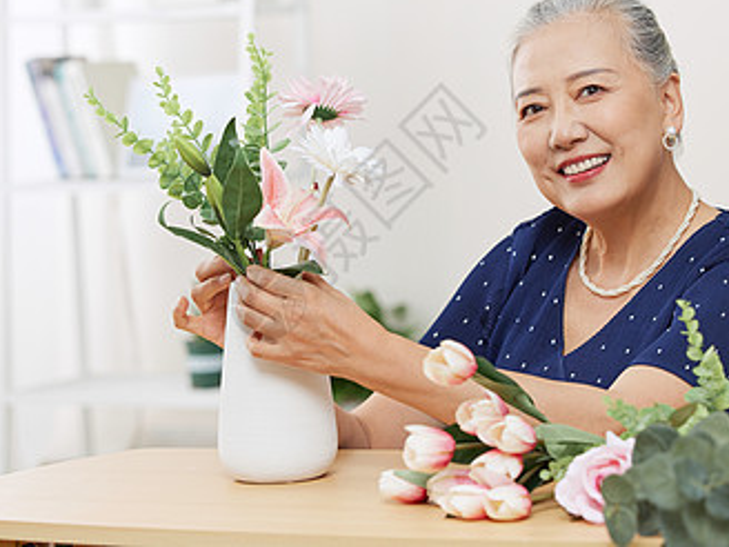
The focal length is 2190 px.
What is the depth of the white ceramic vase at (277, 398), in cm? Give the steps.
Edges: (234, 284), (234, 479)
Real span ≈ 20.8 cm
Apparent span = 479 - 284 = 195 px
Depth = focal length × real span / apparent span = 2190 × 20.8 / 195 = 233.6 cm
